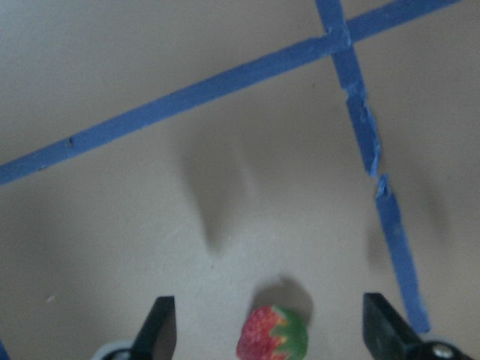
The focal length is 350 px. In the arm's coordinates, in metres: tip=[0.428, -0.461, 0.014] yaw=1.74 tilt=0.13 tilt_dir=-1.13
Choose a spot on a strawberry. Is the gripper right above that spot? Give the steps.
Strawberry: pixel (274, 331)
Spot straight below the gripper: (269, 288)
Gap right in the image ≈ 0.003 m
Gap up in the image ≈ -0.013 m
Image right, in the arm's axes = (cos(yaw), sin(yaw)) = (cos(1.74), sin(1.74)) = (-0.168, 0.986)
Image up, in the arm's axes = (-sin(yaw), cos(yaw)) = (-0.986, -0.168)
Move = gap right × image right + gap up × image up = 0.003 × (-0.168, 0.986) + (-0.013) × (-0.986, -0.168) = (0.012, 0.005) m
Goal = tip + move = (0.428, -0.461) + (0.012, 0.005) = (0.440, -0.456) m
Distance to move = √(0.012² + 0.005²) = 0.013 m
Lined up (within 0.02 m)? 0.013 < 0.02, so yes
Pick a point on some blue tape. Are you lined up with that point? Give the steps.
Blue tape: pixel (387, 205)
Spot straight below the gripper: (269, 288)
Gap right in the image ≈ 0.056 m
Gap up in the image ≈ 0.043 m
Image right, in the arm's axes = (cos(yaw), sin(yaw)) = (cos(1.74), sin(1.74)) = (-0.168, 0.986)
Image up, in the arm's axes = (-sin(yaw), cos(yaw)) = (-0.986, -0.168)
Move = gap right × image right + gap up × image up = 0.056 × (-0.168, 0.986) + 0.043 × (-0.986, -0.168) = (-0.052, 0.048) m
Goal = tip + move = (0.428, -0.461) + (-0.052, 0.048) = (0.376, -0.413) m
Distance to move = √((-0.052)² + 0.048²) = 0.071 m
Lined up (within 0.02 m)? 0.071 ≥ 0.02, so no
